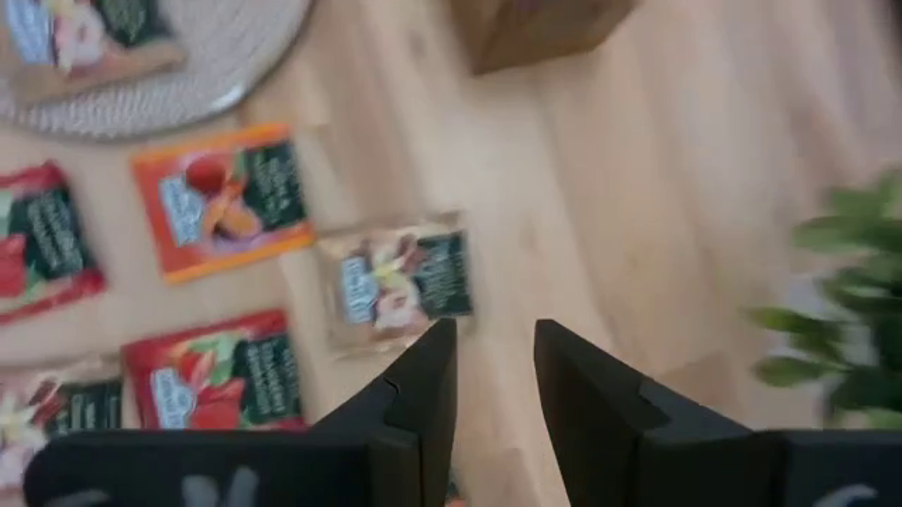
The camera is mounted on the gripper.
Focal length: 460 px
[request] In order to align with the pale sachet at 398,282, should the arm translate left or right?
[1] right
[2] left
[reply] [2]
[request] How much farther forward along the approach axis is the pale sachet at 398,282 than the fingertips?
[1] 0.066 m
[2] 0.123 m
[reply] [2]
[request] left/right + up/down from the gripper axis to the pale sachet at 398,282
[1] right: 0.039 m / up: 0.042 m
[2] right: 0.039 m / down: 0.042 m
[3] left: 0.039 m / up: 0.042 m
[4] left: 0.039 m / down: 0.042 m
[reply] [4]
